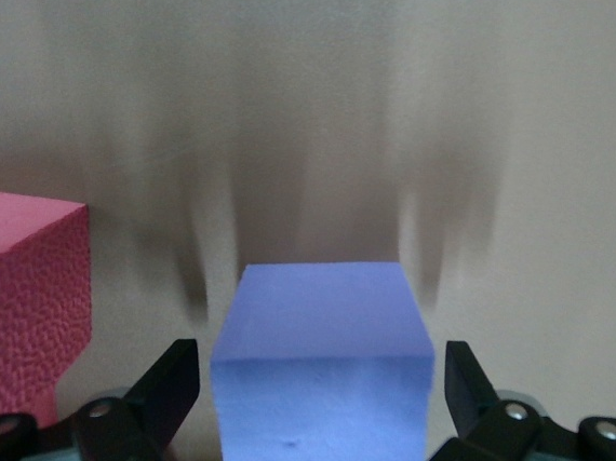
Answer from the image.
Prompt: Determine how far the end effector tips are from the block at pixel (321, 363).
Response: That's about 0.064 metres.

